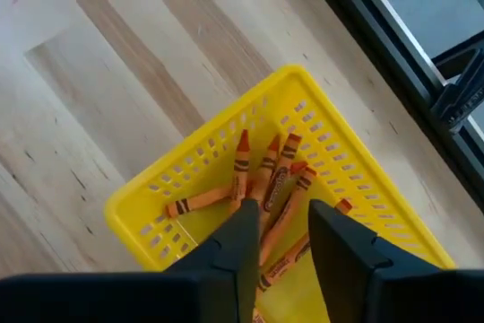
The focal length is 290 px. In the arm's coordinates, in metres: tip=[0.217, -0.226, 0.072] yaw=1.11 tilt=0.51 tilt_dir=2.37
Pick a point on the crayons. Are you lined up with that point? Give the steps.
Crayons: at (273, 194)
Going straight down, the gripper lands at: (256, 205)
Gap right in the image ≈ 0.008 m
Gap up in the image ≈ 0.007 m
Image right, in the arm's axes = (cos(yaw), sin(yaw)) = (cos(1.11), sin(1.11)) = (0.445, 0.896)
Image up, in the arm's axes = (-sin(yaw), cos(yaw)) = (-0.896, 0.445)
Move = gap right × image right + gap up × image up = 0.008 × (0.445, 0.896) + 0.007 × (-0.896, 0.445) = (-0.003, 0.010) m
New position = tip + move = (0.217, -0.226) + (-0.003, 0.010) = (0.214, -0.216) m
Distance to move = √((-0.003)² + 0.010²) = 0.010 m
Lined up (within 0.02 m)? 0.010 < 0.02, so yes
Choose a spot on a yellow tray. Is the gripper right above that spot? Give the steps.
Yellow tray: at (193, 194)
Going straight down, the gripper lands at: (256, 205)
Gap right in the image ≈ -0.040 m
Gap up in the image ≈ 0.007 m
Image right, in the arm's axes = (cos(yaw), sin(yaw)) = (cos(1.11), sin(1.11)) = (0.445, 0.896)
Image up, in the arm's axes = (-sin(yaw), cos(yaw)) = (-0.896, 0.445)
Move = gap right × image right + gap up × image up = -0.040 × (0.445, 0.896) + 0.007 × (-0.896, 0.445) = (-0.024, -0.033) m
New position = tip + move = (0.217, -0.226) + (-0.024, -0.033) = (0.193, -0.259) m
Distance to move = √((-0.024)² + (-0.033)²) = 0.041 m
Lined up (within 0.02 m)? 0.041 ≥ 0.02, so no
